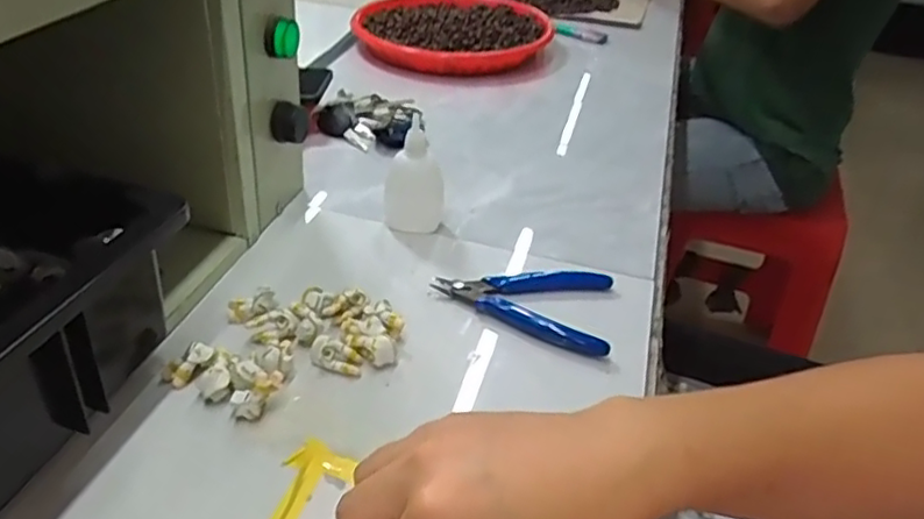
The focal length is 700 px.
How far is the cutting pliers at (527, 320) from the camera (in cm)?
49.3
